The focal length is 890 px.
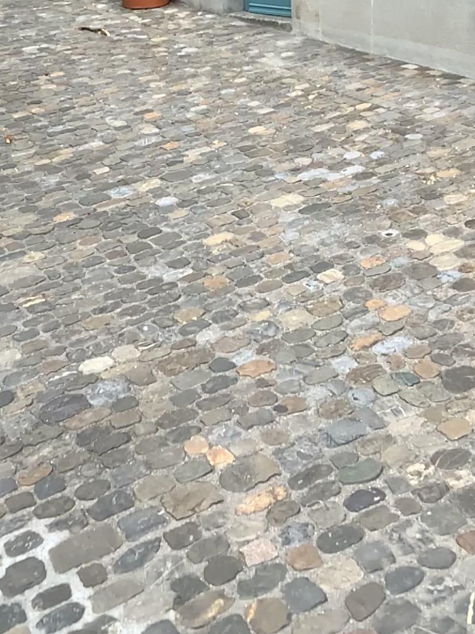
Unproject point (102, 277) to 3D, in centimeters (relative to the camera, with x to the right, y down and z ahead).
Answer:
(-51, -15, 340)

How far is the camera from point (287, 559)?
2107 mm

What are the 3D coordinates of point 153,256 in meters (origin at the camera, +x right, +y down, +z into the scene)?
(-0.33, -0.24, 3.54)

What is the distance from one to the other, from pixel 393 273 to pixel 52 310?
1.25 m

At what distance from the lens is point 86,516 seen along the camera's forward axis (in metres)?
2.27

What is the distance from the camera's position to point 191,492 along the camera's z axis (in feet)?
7.65

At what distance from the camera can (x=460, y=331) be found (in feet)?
9.54

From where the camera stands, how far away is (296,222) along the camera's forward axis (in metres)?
3.73

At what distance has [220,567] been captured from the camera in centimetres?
210

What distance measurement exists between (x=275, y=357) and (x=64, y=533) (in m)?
0.92

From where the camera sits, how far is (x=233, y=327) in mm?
3031

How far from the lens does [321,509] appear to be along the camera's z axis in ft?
7.36

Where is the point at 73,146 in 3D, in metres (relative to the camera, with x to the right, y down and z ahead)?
(-0.88, -0.91, 4.73)

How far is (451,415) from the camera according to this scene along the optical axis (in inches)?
99.5
